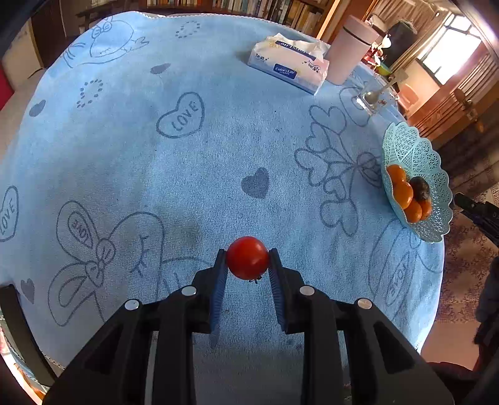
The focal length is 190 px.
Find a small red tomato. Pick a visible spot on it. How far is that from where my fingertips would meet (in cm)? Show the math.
Where the fingertips would meet: at (247, 255), depth: about 13.1 cm
Small red tomato: at (246, 257), depth: about 10.3 cm
Ahead = object depth - fingertip depth = 10.3 - 13.1 = -2.8 cm
Right of the fingertips: about 0.0 cm
Down from the fingertips: about -0.6 cm
Total distance = sqrt(ahead^2 + right^2 + down^2) = sqrt((-2.8)^2 + 0.0^2 + (-0.6)^2) = 2.9 cm
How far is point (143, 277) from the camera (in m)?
0.15
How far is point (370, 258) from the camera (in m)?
0.21
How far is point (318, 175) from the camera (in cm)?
22.3
